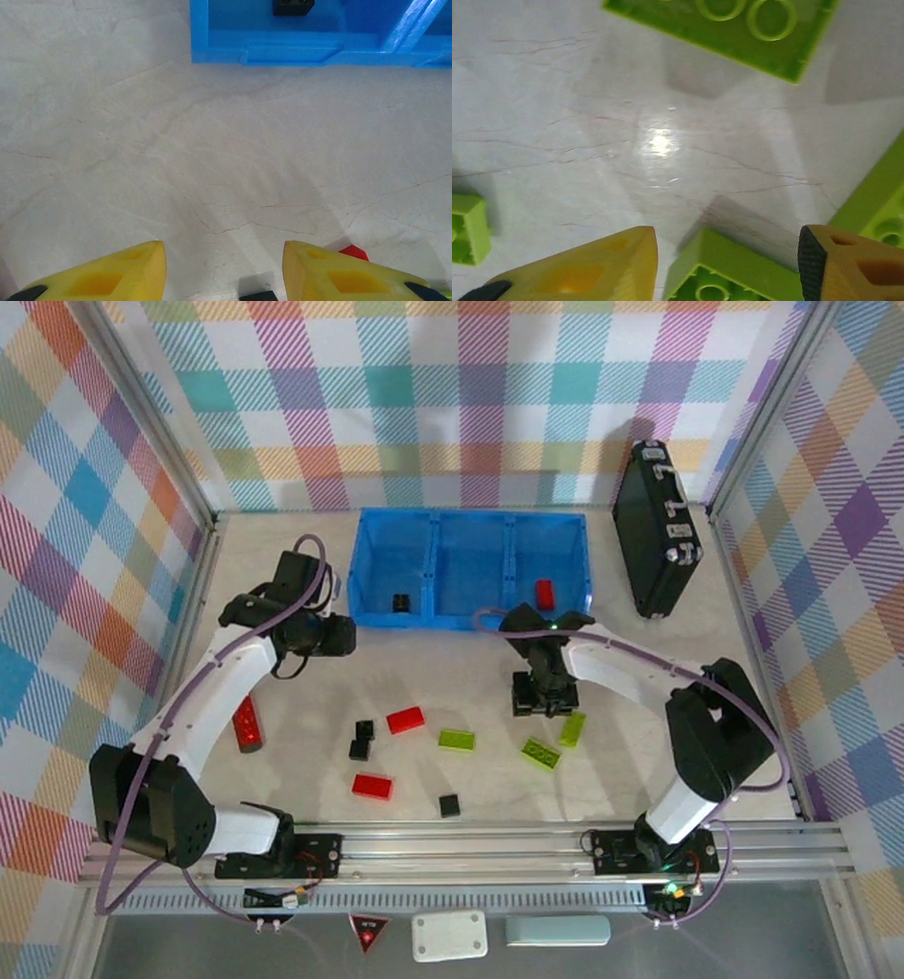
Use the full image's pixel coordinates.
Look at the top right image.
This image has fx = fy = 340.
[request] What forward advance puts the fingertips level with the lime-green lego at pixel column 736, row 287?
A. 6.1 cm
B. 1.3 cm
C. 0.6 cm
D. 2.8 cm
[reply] D
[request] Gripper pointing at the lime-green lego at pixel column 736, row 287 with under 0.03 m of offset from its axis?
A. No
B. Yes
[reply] A
